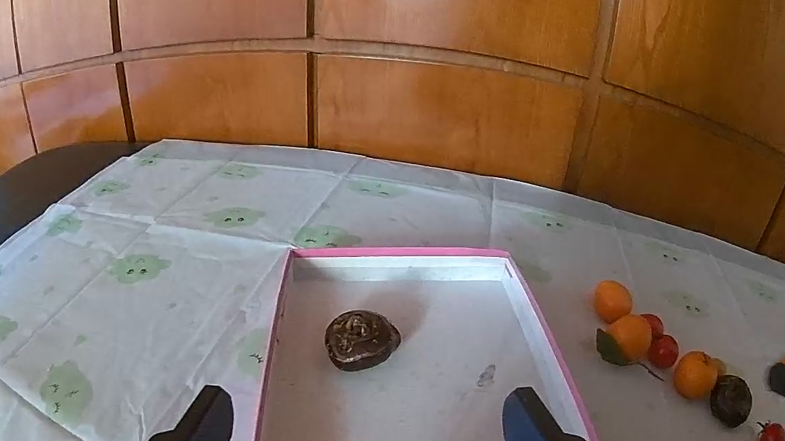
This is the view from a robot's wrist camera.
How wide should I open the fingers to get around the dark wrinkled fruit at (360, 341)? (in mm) 48 millimetres
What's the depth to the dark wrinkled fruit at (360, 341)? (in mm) 272 millimetres
